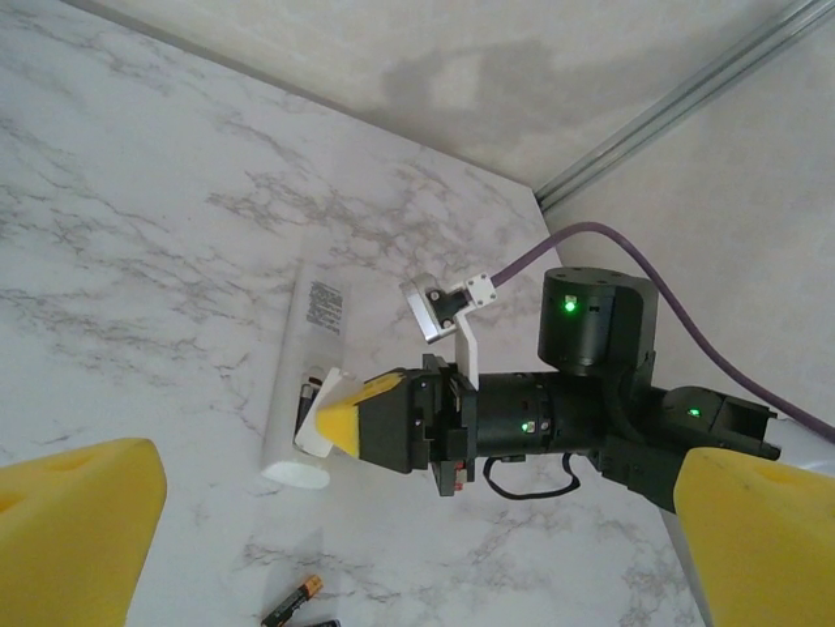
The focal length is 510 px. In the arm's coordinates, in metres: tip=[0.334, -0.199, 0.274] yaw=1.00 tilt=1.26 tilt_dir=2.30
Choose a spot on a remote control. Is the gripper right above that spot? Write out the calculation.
Remote control: at (311, 342)
Where the gripper would land: (90, 601)
Offset right in the picture ≈ 0.086 m
Offset up in the picture ≈ 0.182 m
Picture right, in the arm's axes = (cos(yaw), sin(yaw)) = (cos(1.00), sin(1.00)) = (0.540, 0.841)
Picture up, in the arm's axes = (-sin(yaw), cos(yaw)) = (-0.841, 0.540)
Move = offset right × picture right + offset up × picture up = 0.086 × (0.540, 0.841) + 0.182 × (-0.841, 0.540) = (-0.107, 0.171) m
Target = tip + move = (0.334, -0.199) + (-0.107, 0.171) = (0.227, -0.028) m
Length of the move = √((-0.107)² + 0.171²) = 0.202 m
Lined up (within 0.02 m)? 0.202 ≥ 0.02, so no
